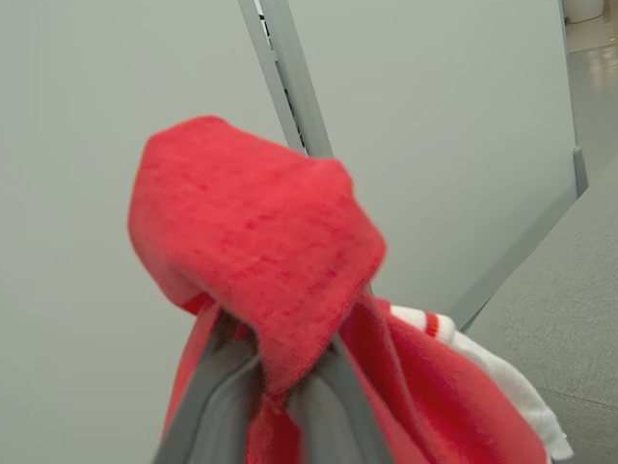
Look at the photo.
Is the spot at pixel [544, 327] nearer to the camera than the spot at pixel [259, 61], or the other way round? Return JSON.
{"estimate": "spot at pixel [544, 327]"}
What's the length of the vector from the spot at pixel [492, 253] to the spot at pixel [343, 41]? Answer in centimetres. A rough figure will do. Return JSON.
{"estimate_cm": 65}
How far from the camera would you say the spot at pixel [145, 453] is? Answer in centimetres. A rough figure will do. Return JSON.
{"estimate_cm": 58}
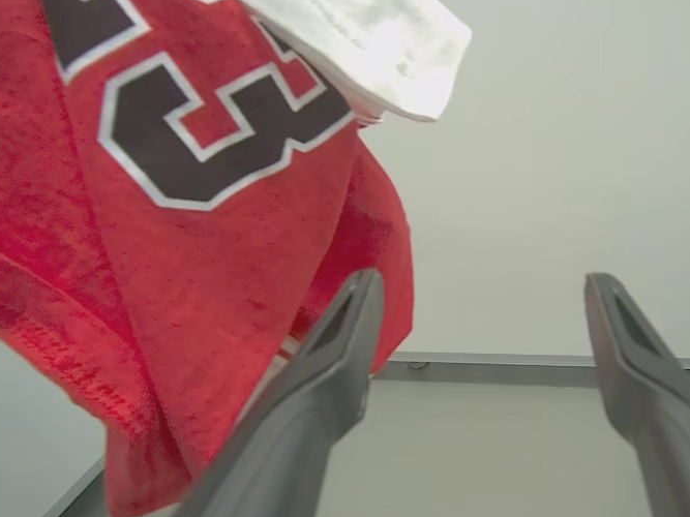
Is the spot at pixel [652, 430] nearer to the camera than the spot at pixel [329, 77], or the other way round? Return JSON.
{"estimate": "spot at pixel [652, 430]"}
What's the length of the vector from the spot at pixel [355, 343] to the spot at pixel [329, 77]? Answer in centimetres. A rough figure will do. Return JSON.
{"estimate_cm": 11}
How far from the camera would you say the spot at pixel [307, 29] is? Answer in centimetres. A rough figure will do. Return JSON.
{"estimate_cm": 16}
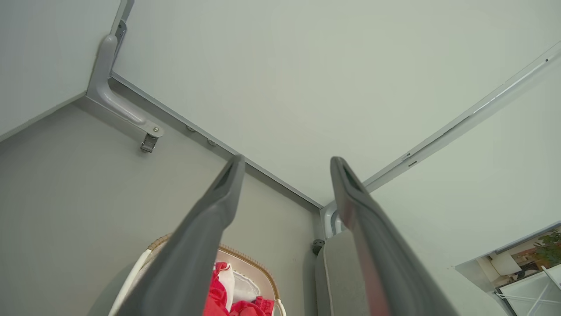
Is the spot at pixel [99, 166] nearer to the camera than the spot at pixel [245, 96], or the other way round? Return JSON.
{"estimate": "spot at pixel [99, 166]"}
What's the length of the vector from the spot at pixel [259, 255] to the spot at pixel [288, 76]? Answer in centimetres. A rough figure will do. Return JSON.
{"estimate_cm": 57}
How far from the camera would you say the spot at pixel [417, 83] is? Answer in centimetres. A rough figure will do. Return JSON.
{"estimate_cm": 65}
